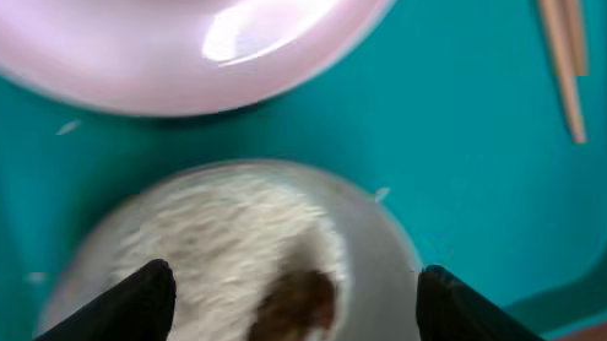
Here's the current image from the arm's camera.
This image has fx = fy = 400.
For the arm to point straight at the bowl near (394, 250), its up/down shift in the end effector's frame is 1.5 inches down.
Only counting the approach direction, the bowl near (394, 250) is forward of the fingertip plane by 2.1 inches.
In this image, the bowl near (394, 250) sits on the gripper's right.
